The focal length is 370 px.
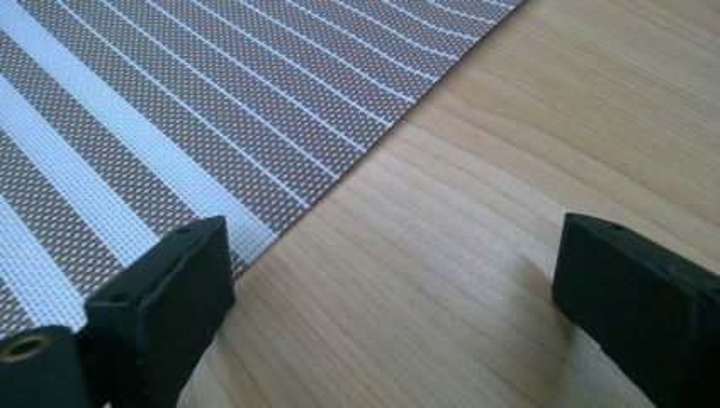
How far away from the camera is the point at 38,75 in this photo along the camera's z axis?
161 mm

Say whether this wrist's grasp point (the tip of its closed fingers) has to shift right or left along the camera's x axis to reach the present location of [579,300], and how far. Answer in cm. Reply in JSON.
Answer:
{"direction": "right", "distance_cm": 4.2}

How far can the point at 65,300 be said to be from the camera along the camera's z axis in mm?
101

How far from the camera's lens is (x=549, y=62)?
6.40 inches

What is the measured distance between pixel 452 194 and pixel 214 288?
0.283ft

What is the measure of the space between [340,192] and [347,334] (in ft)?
0.159

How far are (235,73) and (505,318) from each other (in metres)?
0.143

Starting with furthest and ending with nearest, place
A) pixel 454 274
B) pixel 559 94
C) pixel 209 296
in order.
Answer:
pixel 559 94
pixel 454 274
pixel 209 296

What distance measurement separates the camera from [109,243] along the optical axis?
0.406ft

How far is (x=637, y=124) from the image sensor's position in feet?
0.479

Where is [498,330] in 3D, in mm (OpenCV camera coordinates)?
(42, 38, 111)

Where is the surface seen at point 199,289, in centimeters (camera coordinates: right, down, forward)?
(-3.1, 1.7, 7.2)

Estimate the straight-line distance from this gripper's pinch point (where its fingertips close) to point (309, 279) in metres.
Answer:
0.031

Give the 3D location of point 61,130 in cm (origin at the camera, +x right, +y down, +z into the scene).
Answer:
(-11.9, -3.0, 14.7)

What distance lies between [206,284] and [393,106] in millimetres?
104

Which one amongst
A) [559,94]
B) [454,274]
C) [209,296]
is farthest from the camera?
[559,94]

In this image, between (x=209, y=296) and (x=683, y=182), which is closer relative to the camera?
(x=209, y=296)

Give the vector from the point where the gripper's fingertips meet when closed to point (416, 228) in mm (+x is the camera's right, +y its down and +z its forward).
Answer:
(11, 2, 14)

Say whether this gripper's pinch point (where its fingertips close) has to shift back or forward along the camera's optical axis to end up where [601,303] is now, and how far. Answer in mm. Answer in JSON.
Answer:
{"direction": "back", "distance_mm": 35}

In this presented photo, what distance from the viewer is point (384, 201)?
0.131 meters

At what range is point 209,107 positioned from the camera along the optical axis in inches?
5.96

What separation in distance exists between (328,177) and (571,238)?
80 millimetres

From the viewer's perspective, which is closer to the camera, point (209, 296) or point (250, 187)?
point (209, 296)

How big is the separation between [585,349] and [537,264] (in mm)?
27

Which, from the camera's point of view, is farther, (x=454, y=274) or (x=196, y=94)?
(x=196, y=94)

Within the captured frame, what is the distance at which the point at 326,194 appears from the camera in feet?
0.434

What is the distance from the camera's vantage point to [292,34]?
6.73 inches
